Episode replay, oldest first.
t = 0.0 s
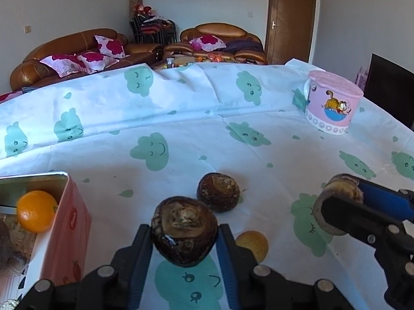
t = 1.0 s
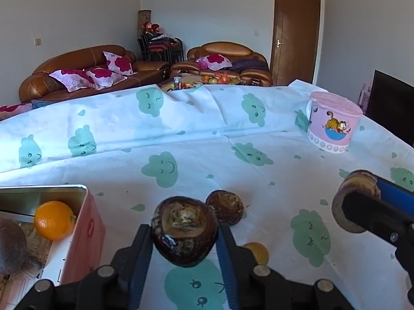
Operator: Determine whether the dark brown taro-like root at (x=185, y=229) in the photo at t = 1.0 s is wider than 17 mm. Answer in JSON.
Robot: {"result": true}
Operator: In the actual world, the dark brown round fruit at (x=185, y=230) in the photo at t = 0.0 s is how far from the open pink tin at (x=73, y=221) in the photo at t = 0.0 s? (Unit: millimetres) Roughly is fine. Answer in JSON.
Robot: {"result_mm": 83}
